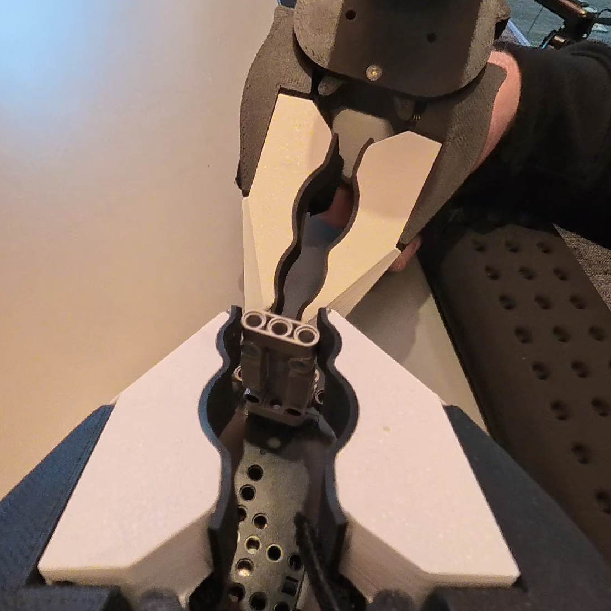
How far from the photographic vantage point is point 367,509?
6.9 centimetres

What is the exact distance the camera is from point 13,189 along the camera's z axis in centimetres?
25.7

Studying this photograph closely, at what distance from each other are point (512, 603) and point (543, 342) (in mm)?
209

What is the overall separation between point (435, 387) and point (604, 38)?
3.26 m

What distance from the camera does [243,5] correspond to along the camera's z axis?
456 millimetres

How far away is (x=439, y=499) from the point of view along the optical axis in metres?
0.07

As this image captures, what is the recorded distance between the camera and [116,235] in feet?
0.82

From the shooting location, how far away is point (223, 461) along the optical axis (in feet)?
0.25

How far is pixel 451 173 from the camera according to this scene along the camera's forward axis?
0.17 meters

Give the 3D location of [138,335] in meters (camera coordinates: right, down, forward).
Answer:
(-0.084, 0.016, 0.215)

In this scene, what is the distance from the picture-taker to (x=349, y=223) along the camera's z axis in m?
0.17

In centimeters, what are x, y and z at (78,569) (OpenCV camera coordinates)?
(-3.2, 3.8, 5.7)

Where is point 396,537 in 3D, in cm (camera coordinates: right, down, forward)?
(1.4, 3.6, 6.4)

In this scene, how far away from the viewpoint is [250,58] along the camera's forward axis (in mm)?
399
